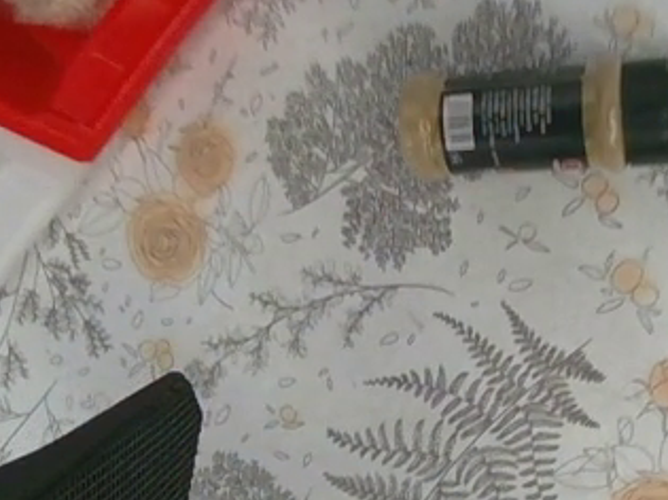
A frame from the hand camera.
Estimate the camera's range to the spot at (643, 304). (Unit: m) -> Its depth is about 0.334 metres.
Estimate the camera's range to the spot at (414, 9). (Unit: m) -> Its depth is about 0.357 metres.
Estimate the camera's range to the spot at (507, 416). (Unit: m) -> Its depth is about 0.361 metres.
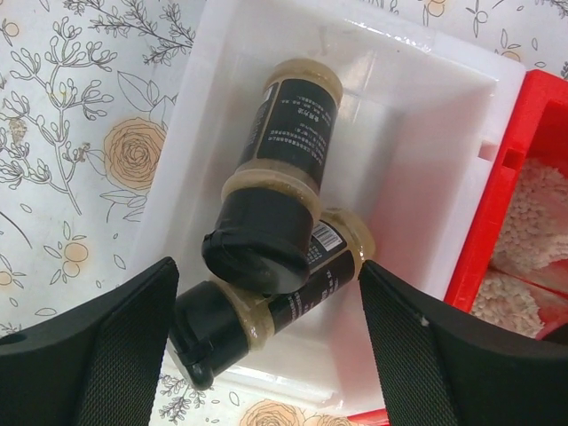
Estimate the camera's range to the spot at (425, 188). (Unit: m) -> Its depth is about 0.172 metres.
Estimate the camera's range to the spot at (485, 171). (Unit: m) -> Its depth is about 0.148 metres.
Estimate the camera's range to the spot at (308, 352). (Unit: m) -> Its depth is about 0.214 metres.
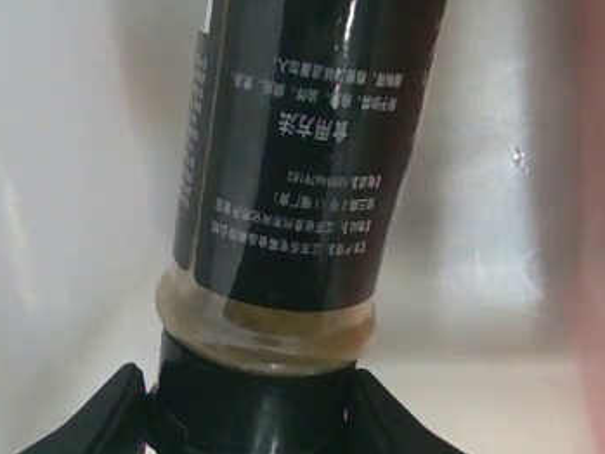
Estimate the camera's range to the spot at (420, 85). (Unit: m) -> Its depth is about 0.114 metres.
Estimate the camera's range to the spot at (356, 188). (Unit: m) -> Its depth is about 0.113 metres.
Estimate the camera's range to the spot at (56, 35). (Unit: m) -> Its depth is about 0.169 metres.
